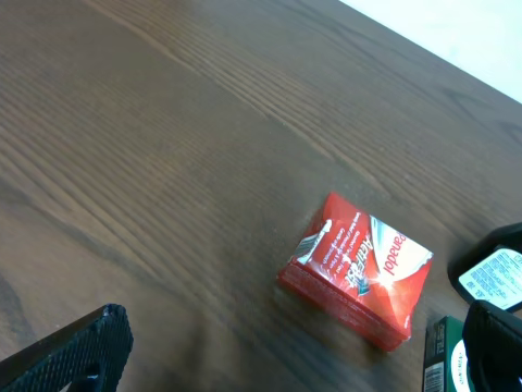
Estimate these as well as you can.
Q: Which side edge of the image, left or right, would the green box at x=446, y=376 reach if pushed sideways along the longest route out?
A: Left
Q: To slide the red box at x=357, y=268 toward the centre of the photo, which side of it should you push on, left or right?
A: Right
